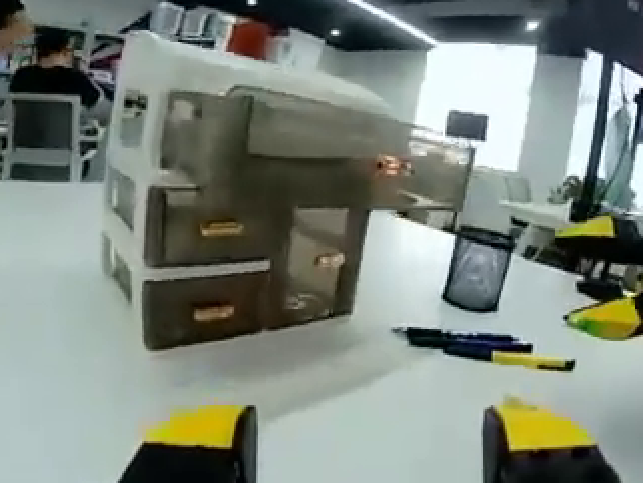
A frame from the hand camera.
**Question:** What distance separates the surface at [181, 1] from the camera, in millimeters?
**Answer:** 4769 mm

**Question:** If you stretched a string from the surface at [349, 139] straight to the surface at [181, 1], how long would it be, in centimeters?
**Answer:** 582.1 cm

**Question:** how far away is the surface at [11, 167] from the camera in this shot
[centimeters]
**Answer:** 178.3 cm

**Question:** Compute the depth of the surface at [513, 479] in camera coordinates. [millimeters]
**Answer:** 68 mm

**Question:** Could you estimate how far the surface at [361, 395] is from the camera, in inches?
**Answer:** 12.3 in

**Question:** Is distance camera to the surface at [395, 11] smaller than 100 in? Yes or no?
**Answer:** no

